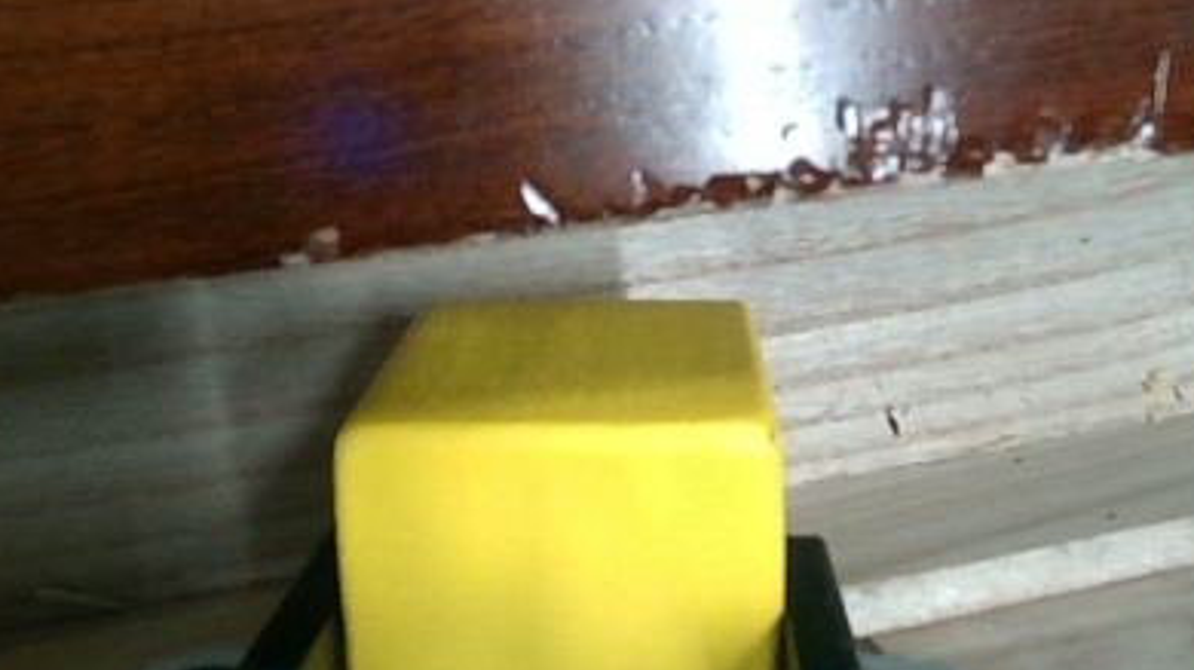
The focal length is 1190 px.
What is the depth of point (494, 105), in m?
0.116
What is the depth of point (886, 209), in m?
0.221
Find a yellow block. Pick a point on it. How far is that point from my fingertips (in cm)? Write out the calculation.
Where the fingertips would meet: at (581, 601), depth ≈ 16.4 cm
Yellow block: at (561, 469), depth ≈ 13.1 cm
Forward = object depth − fingertip depth = 13.1 − 16.4 = -3.3 cm
Right of the fingertips ≈ 0.0 cm
Down from the fingertips ≈ -2.7 cm
Total distance = √(forward² + right² + down²) = √((-3.3)² + 0.0² + (-2.7)²) = 4.3 cm
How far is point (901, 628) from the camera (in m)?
0.187
